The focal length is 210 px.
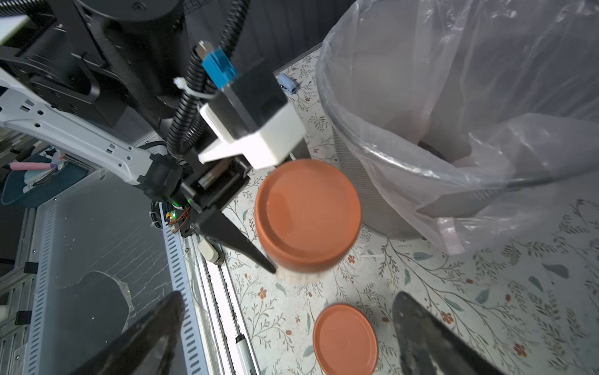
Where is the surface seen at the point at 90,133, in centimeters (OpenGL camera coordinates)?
(-32.5, 7.6, -34.0)

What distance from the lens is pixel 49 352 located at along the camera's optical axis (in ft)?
1.55

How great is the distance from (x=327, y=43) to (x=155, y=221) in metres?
0.55

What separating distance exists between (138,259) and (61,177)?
1.370ft

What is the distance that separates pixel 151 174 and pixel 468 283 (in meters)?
0.59

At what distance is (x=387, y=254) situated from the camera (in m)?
0.40

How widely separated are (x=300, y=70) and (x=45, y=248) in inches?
35.12

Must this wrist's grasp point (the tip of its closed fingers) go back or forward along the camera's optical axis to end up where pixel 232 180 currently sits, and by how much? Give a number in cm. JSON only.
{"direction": "forward", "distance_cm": 8.6}

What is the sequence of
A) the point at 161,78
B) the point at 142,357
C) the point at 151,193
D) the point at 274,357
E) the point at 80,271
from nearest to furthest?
the point at 142,357, the point at 161,78, the point at 274,357, the point at 151,193, the point at 80,271

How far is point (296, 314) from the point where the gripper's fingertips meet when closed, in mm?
343

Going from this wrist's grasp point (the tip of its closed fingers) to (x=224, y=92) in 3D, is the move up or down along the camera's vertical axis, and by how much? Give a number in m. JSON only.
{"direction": "up", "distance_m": 0.091}

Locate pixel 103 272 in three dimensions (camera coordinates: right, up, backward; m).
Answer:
(-0.468, -0.205, -0.524)

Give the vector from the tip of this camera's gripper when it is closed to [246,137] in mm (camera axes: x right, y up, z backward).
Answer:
(-24, 73, -16)

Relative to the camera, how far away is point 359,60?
0.29 meters

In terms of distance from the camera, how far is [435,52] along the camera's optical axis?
0.923ft

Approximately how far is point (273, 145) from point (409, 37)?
290 mm

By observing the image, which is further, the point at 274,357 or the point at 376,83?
the point at 274,357

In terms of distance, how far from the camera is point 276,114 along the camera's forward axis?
0.366ft

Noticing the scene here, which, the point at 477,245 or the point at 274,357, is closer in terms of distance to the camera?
the point at 477,245

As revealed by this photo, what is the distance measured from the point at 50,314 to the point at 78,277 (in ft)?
0.29

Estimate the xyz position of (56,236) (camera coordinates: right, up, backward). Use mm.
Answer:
(-679, -142, -609)

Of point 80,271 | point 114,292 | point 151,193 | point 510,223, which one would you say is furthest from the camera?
point 80,271

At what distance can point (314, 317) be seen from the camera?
38.1 cm

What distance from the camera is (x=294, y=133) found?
0.387ft

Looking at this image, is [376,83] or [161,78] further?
[376,83]

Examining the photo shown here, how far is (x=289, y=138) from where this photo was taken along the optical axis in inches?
4.56

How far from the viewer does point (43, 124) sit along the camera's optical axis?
0.29 m
